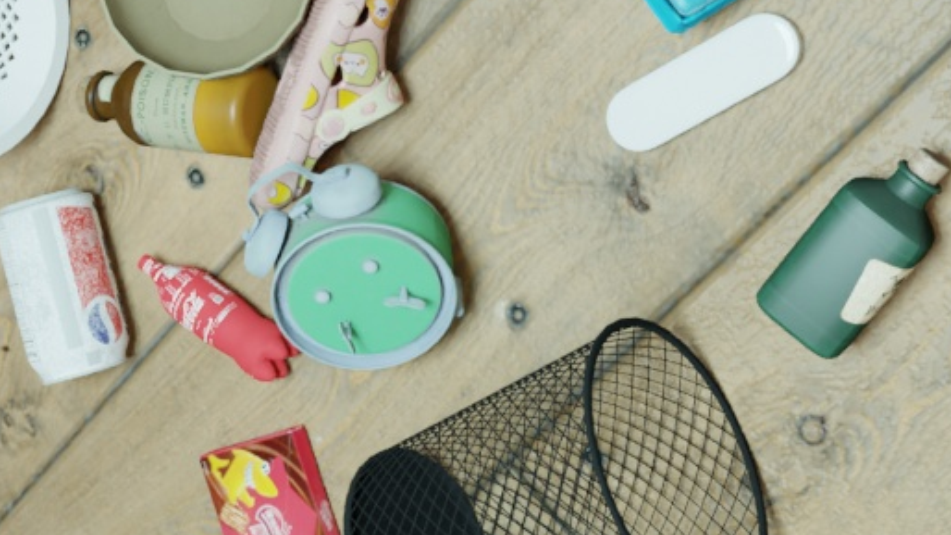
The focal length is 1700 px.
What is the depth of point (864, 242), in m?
0.974
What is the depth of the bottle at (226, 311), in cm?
124.5
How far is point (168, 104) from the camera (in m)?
1.202
